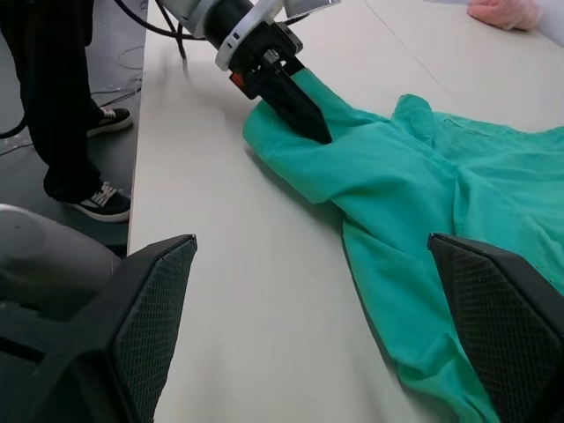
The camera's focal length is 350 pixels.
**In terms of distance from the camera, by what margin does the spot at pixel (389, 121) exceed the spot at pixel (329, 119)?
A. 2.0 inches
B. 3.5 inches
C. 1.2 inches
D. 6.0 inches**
A

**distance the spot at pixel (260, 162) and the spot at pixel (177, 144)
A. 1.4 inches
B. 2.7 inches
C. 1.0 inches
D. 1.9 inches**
B

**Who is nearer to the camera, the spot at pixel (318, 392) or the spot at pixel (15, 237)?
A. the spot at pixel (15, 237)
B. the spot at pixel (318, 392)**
B

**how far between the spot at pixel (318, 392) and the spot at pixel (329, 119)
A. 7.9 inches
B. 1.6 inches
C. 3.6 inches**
A

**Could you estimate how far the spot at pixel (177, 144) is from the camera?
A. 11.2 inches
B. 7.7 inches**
A

